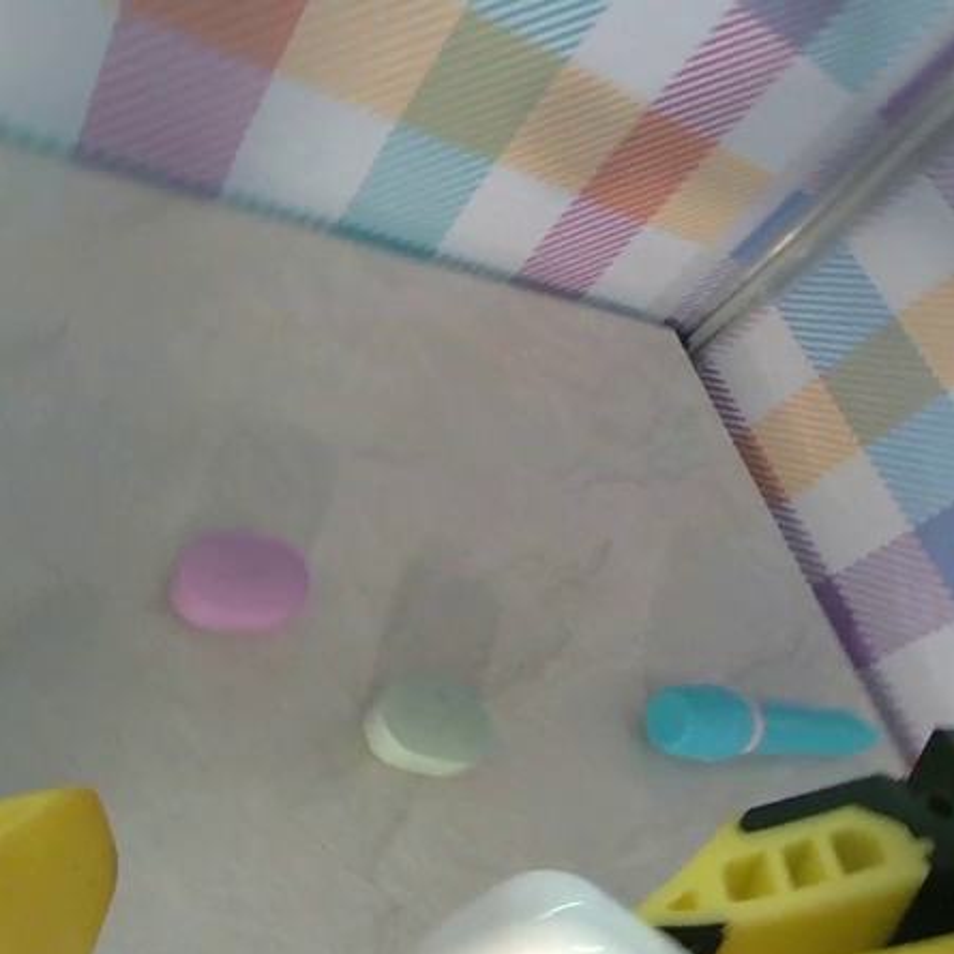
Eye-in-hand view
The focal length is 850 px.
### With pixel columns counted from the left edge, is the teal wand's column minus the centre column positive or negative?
Positive

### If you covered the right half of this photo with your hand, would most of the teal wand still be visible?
No

